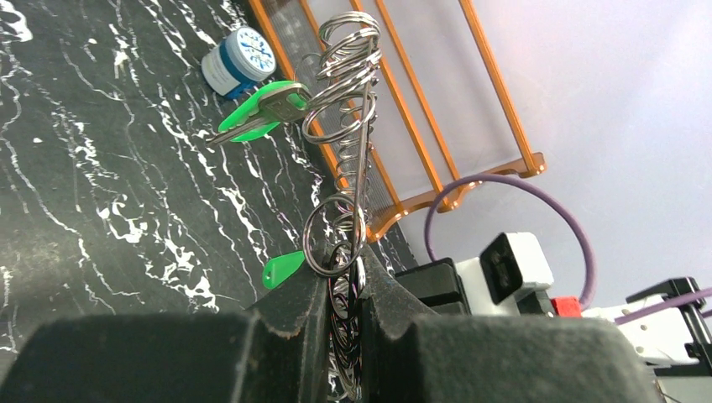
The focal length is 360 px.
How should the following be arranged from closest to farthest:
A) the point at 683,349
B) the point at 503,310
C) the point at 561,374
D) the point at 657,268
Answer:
1. the point at 561,374
2. the point at 503,310
3. the point at 683,349
4. the point at 657,268

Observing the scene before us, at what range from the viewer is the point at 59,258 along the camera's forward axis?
0.892 feet

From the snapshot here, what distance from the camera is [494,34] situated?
651 mm

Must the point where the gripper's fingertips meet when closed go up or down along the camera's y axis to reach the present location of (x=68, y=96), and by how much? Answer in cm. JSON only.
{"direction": "up", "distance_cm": 11.2}

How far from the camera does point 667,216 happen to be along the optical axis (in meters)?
0.629

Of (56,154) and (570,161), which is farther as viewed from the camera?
(570,161)

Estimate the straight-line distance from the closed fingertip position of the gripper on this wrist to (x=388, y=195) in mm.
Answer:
624

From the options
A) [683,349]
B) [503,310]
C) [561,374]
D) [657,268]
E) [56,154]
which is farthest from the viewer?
[657,268]

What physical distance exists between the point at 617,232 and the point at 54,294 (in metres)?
0.824

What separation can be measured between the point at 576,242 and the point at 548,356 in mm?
806

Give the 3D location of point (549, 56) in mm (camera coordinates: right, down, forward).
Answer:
(350, -259, 628)

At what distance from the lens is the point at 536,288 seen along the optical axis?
0.235 metres

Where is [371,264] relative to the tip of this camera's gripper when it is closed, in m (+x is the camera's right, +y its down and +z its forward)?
(0.009, 0.001, -0.036)

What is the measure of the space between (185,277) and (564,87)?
0.668 m

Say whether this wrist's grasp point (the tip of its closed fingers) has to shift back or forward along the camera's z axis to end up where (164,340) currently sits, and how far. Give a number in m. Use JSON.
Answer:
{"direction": "back", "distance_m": 0.117}

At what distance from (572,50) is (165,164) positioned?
2.152 feet

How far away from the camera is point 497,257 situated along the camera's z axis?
0.254 metres

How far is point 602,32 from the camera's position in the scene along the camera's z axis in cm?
58.9

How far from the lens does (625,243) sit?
0.671m

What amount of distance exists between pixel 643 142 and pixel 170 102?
73.0cm

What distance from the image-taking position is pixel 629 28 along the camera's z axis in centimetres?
57.4

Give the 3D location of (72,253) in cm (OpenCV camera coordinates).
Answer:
(-21.6, 3.8, 28.0)

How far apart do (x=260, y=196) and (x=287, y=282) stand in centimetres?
38.9

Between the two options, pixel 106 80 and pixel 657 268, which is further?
pixel 657 268

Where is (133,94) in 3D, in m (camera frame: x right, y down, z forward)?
(-0.220, -0.113, 0.367)

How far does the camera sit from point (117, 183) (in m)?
0.326
